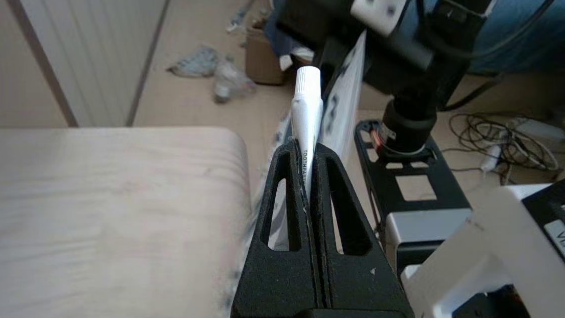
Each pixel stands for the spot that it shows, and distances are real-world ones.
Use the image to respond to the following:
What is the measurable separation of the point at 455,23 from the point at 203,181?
0.374 m

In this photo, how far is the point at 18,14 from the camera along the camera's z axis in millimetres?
270

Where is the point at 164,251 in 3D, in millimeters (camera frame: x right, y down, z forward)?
(-99, 77, 270)

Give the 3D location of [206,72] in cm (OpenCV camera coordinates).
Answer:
(-38.9, -44.5, 167.3)

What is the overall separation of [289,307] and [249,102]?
61.01 inches

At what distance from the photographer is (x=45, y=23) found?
752mm

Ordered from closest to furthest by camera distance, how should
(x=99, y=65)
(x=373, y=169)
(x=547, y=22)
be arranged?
(x=373, y=169), (x=99, y=65), (x=547, y=22)

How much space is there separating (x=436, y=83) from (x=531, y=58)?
128.1 cm

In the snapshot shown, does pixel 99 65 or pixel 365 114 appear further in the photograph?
pixel 365 114

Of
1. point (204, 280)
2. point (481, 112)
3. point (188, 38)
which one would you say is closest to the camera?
point (204, 280)

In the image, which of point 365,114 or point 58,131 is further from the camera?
point 365,114

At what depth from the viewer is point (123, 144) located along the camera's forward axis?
1.132 ft

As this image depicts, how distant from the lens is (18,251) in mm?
255

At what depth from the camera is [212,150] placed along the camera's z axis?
35.4 centimetres

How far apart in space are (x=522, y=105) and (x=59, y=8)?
6.578 ft

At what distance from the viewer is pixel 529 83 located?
1.586 metres

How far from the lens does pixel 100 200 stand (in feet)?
0.971

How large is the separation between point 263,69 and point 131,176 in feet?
4.436

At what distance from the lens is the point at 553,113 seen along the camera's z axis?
5.617 feet

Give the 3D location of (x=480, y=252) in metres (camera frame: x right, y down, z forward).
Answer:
(0.180, 0.085, 0.297)

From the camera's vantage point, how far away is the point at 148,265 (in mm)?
260

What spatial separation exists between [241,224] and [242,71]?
60.43 inches

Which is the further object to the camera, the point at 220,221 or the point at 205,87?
the point at 205,87
